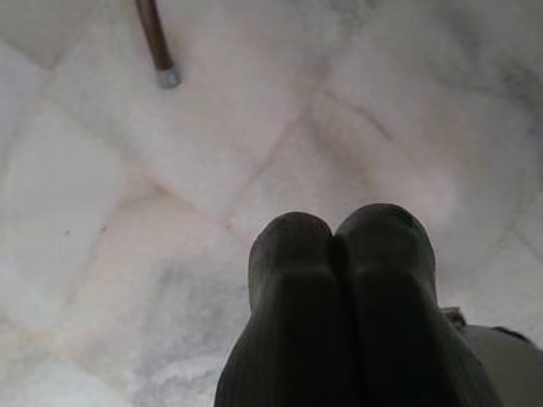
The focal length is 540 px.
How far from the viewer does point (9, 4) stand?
2.085ft

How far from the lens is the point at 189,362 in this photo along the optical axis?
0.63 meters

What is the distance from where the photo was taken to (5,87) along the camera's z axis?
63.6 centimetres

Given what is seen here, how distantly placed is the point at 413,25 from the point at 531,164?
201mm

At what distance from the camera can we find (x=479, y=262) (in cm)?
59.5

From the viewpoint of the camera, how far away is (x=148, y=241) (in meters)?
0.64

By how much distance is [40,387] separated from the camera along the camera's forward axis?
25.65 inches

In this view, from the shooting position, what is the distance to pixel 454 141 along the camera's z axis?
1.971 ft

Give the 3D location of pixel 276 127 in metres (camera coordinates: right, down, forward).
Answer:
(0.006, -0.086, 0.615)

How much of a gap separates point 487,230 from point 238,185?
0.922 feet

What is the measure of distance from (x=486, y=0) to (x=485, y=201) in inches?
8.78

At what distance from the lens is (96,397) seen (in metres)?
0.65

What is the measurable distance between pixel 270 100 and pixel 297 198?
4.53 inches

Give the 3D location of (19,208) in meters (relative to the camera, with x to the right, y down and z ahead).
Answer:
(-0.299, 0.006, 0.655)

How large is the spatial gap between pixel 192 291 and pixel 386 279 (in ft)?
1.89

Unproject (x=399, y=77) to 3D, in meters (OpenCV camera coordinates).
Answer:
(0.143, -0.140, 0.601)

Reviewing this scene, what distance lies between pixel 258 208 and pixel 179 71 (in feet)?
0.57

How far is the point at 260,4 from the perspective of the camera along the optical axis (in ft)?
2.02
